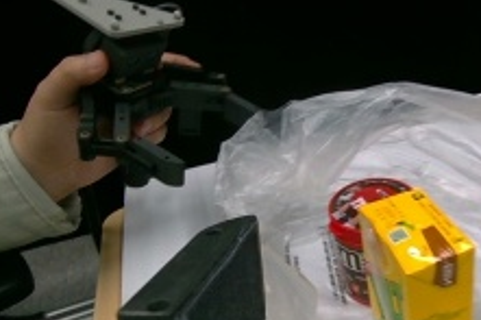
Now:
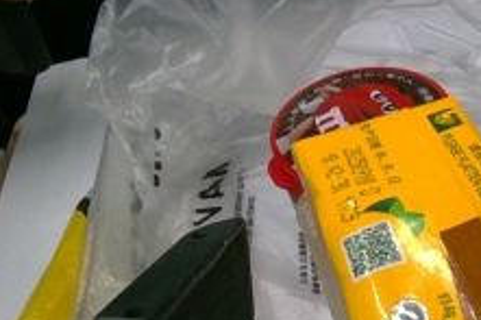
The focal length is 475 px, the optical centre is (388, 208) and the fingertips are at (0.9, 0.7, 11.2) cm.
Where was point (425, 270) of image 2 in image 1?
[417, 240]
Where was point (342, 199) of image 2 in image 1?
[385, 222]
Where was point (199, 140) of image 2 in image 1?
[266, 222]
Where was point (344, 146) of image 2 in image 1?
[381, 206]
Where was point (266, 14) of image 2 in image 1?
[318, 150]
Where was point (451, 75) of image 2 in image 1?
[411, 180]
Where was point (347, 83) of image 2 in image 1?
[363, 186]
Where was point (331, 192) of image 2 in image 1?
[380, 220]
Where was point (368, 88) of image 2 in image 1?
[375, 188]
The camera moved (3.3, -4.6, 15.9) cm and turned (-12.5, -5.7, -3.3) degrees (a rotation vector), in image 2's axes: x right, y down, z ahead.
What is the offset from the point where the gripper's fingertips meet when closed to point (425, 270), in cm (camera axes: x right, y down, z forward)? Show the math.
Match in image 1: (417, 240)
Lens distortion: small
Corrected for the turn = (417, 240) rotated by (12.5, 5.7, 3.3) degrees = (467, 139)
Shift in y = 139 − 270 = -131 px
Pixels from centre = 139 − 208 = -69 px
Depth = (focal length × move down − pixels from centre × move ahead) / shift = (475 × (-4.6) − (-69) × 15.9) / (-131) = (-2185 − (-1097.1)) / (-131) = -1087.9 / (-131) = 8.3 cm
Right of the camera = (x − centre x) × depth / focal length = (425 − 388) × 8.3 / 475 = 0.6 cm
Down from the camera = (y − centre y) × depth / focal length = (270 − 208) × 8.3 / 475 = 1.1 cm
Offset = (right, down, depth) − fingertips = (0.6, 1.1, 8.3) − (0.9, 0.7, 11.2) = (-0.3, 0.4, -2.9) cm
If I closed now, would that point be between the fingertips? maybe
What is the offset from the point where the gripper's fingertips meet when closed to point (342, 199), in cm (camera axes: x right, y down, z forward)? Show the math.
Match in image 1: (385, 222)
Lens distortion: small
Corrected for the turn = (385, 222) rotated by (12.5, 5.7, 3.3) degrees = (435, 118)
Shift in x = 435 − 342 = 93 px
Pixels from centre = 435 − 388 = 47 px
Depth = (focal length × move right − pixels from centre × move ahead) / shift = (475 × 3.3 − 47 × 15.9) / 93 = (1567.5 − 747.3) / 93 = 820.2 / 93 = 8.8 cm
Right of the camera = (x − centre x) × depth / focal length = (342 − 388) × 8.8 / 475 = -0.9 cm
Down from the camera = (y − centre y) × depth / focal length = (199 − 208) × 8.8 / 475 = -0.2 cm
Offset = (right, down, depth) − fingertips = (-0.9, -0.2, 8.8) − (0.9, 0.7, 11.2) = (-1.8, -0.9, -2.4) cm
If I closed now, would that point be between the fingertips? maybe
